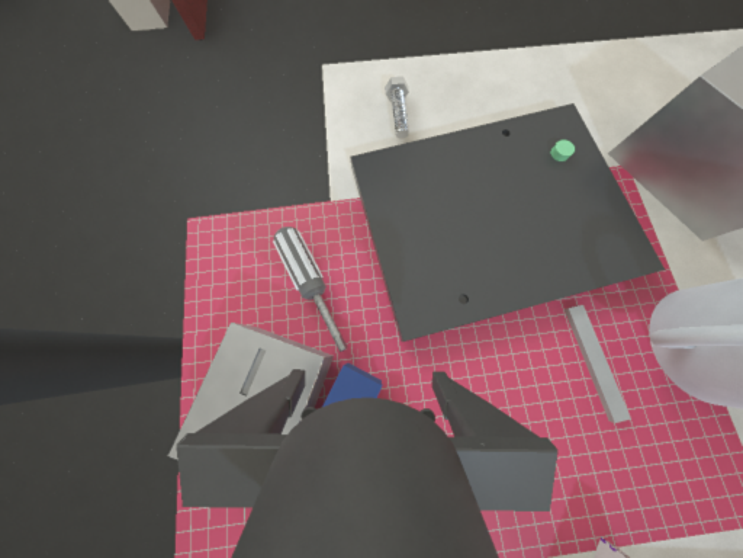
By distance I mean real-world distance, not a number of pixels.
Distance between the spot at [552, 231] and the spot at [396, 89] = 178mm
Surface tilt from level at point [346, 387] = 0 deg
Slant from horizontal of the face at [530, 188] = 0 deg
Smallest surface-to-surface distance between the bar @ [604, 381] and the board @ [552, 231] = 8mm
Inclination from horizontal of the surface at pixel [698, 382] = 90 deg
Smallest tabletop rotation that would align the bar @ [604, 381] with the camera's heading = 10 deg
